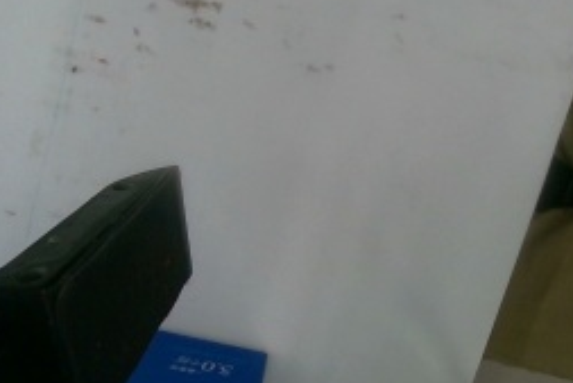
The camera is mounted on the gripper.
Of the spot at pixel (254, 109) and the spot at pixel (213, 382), the spot at pixel (254, 109) is lower.
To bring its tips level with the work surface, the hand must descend 7.5 inches.
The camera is 11.8 inches above the work surface.
